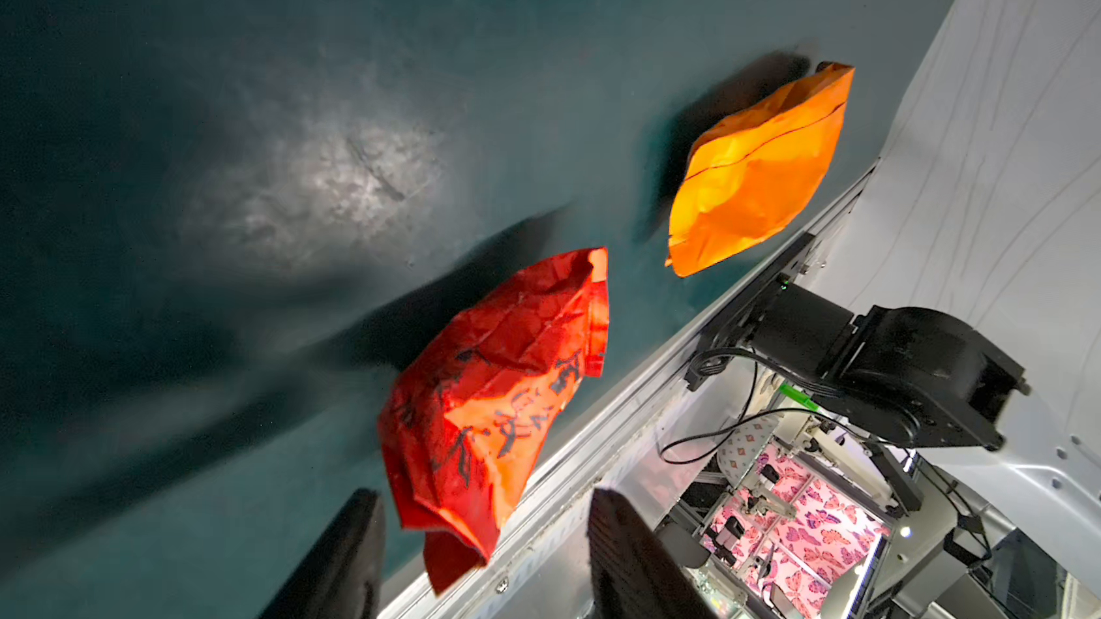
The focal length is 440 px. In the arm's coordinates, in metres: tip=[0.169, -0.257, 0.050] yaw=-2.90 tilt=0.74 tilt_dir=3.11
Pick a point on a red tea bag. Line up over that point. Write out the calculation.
Red tea bag: pixel (493, 406)
Spot straight below the gripper: (478, 504)
Gap right in the image ~ 0.013 m
Gap up in the image ~ 0.014 m
Image right, in the arm's axes = (cos(yaw), sin(yaw)) = (cos(-2.90), sin(-2.90)) = (-0.971, -0.239)
Image up, in the arm's axes = (-sin(yaw), cos(yaw)) = (0.239, -0.971)
Move = gap right * image right + gap up * image up = 0.013 * (-0.971, -0.239) + 0.014 * (0.239, -0.971) = (-0.009, -0.017) m
Target = tip + move = (0.169, -0.257) + (-0.009, -0.017) = (0.160, -0.274) m
Length of the move = sqrt((-0.009)**2 + (-0.017)**2) = 0.019 m
Already lined up (within 0.02 m)? 0.019 < 0.02, so yes
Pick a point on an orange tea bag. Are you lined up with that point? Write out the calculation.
Orange tea bag: pixel (758, 169)
Spot straight below the gripper: (478, 504)
Gap right in the image ~ 0.165 m
Gap up in the image ~ 0.019 m
Image right, in the arm's axes = (cos(yaw), sin(yaw)) = (cos(-2.90), sin(-2.90)) = (-0.971, -0.239)
Image up, in the arm's axes = (-sin(yaw), cos(yaw)) = (0.239, -0.971)
Move = gap right * image right + gap up * image up = 0.165 * (-0.971, -0.239) + 0.019 * (0.239, -0.971) = (-0.156, -0.058) m
Target = tip + move = (0.169, -0.257) + (-0.156, -0.058) = (0.013, -0.315) m
Length of the move = sqrt((-0.156)**2 + (-0.058)**2) = 0.166 m
Lined up (within 0.02 m)? 0.166 >= 0.02, so no
